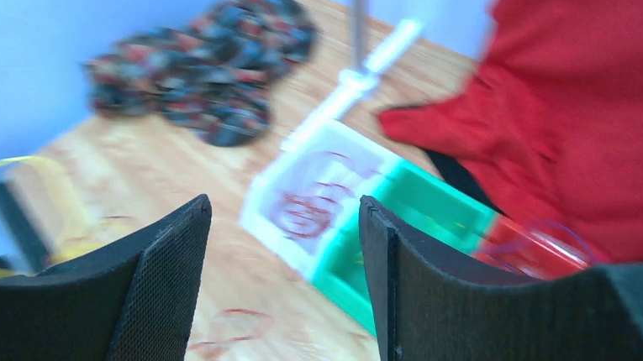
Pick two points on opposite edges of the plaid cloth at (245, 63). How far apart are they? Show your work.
Real size ≈ 37.7 cm
Edges: (130, 115), (316, 32)
Apparent size = √((316 − 130)² + (115 − 32)²) = 204 px
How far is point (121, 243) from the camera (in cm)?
9.3
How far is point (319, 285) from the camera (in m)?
0.41
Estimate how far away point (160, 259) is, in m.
0.09
